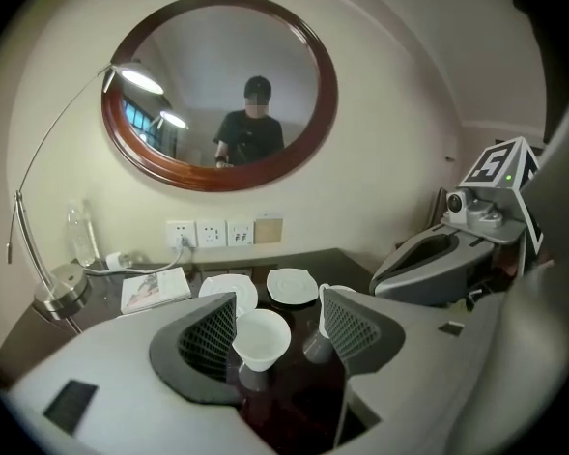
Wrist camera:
Judging by eye, the surface at (247, 260) is 51 cm from the camera.
The range from the camera to the surface at (155, 247) is 38 cm.
The surface at (386, 154) appears at a camera distance of 64 cm.
In this image, the depth of the surface at (204, 95) is roughly 29 cm.
Of the two, the surface at (214, 201) and the surface at (269, 302), the one nearest the camera is the surface at (269, 302).
Between the surface at (247, 260) and the surface at (214, 201), the distance is 24 cm.
